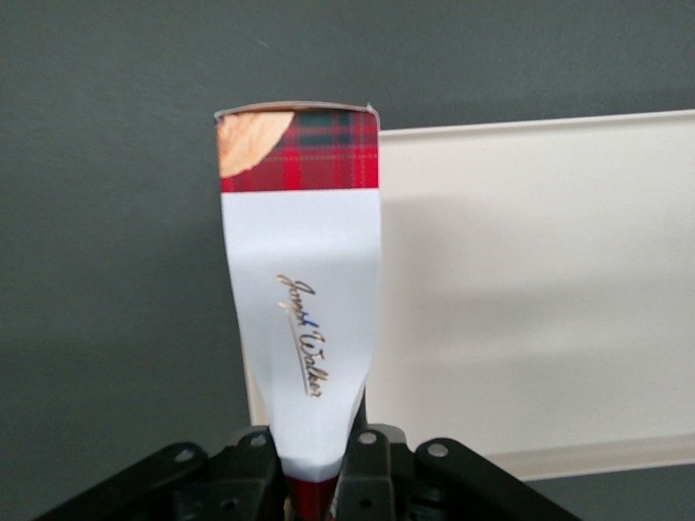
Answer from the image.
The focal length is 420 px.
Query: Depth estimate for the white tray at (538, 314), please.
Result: about 32.7 cm
